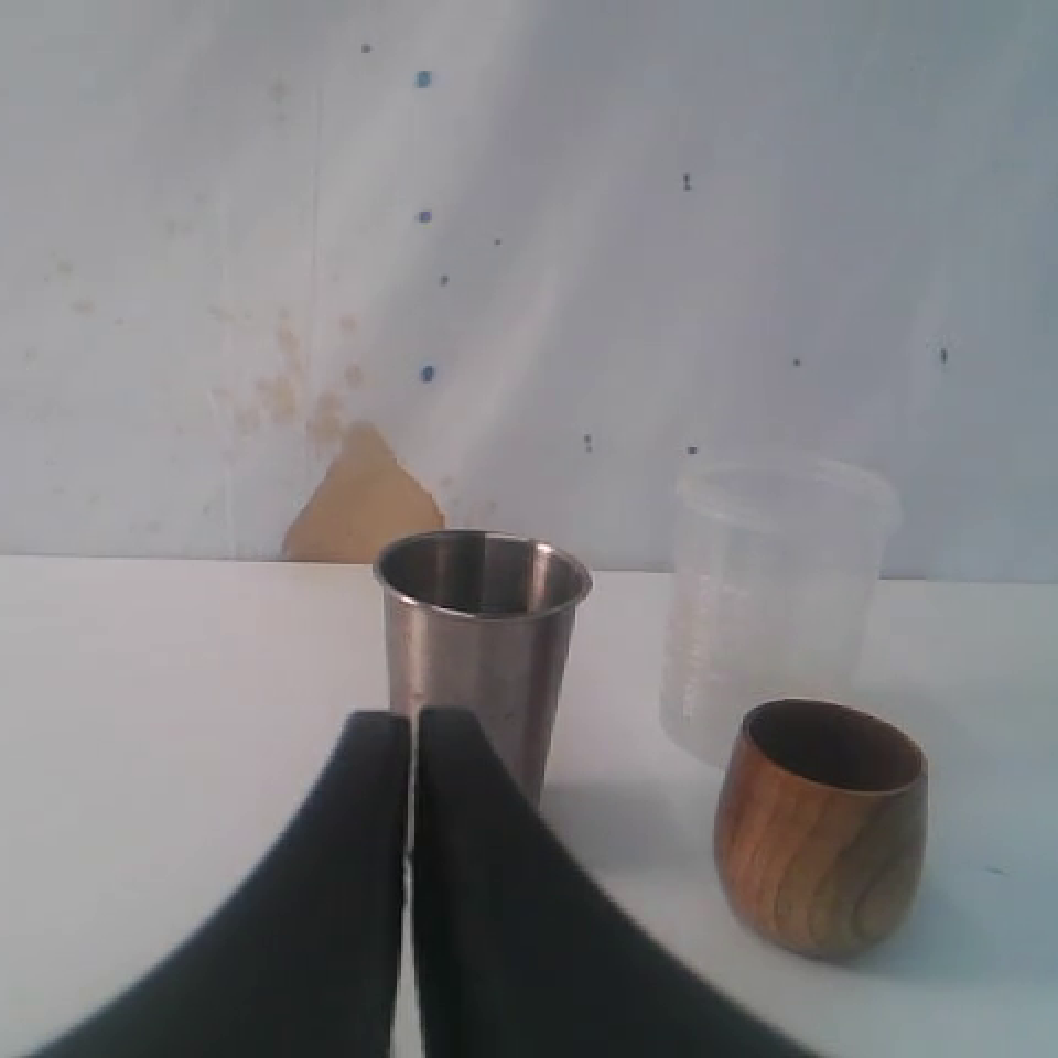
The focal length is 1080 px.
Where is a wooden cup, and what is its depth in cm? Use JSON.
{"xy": [821, 816], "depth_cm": 38.3}
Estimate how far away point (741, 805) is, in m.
0.41
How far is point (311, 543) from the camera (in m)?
0.76
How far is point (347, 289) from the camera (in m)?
0.70
